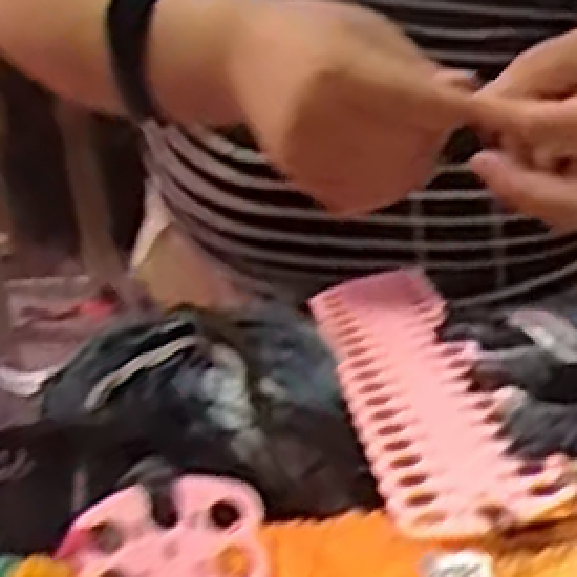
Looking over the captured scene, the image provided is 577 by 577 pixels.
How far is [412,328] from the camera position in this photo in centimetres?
59.9

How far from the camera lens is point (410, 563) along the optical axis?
1.346ft

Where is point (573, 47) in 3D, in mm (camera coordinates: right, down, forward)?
(128, -109, 593)

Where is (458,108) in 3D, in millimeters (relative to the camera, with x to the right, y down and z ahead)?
(75, -80, 586)

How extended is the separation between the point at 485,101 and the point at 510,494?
0.698ft

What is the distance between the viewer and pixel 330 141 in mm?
620

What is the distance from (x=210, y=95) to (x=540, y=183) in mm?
183

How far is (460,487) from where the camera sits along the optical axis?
441 millimetres

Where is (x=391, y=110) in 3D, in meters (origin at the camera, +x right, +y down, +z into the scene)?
(0.046, -0.080, 0.589)

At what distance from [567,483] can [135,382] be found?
0.213 m

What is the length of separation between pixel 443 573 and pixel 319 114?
0.265 meters

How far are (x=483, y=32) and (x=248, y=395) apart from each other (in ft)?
0.941

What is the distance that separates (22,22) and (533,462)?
564 mm

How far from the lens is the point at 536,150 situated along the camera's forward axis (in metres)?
0.601

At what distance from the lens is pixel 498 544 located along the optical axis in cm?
41.2

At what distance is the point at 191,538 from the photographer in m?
0.409

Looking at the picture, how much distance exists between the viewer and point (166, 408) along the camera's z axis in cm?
56.8

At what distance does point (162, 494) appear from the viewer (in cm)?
41.0
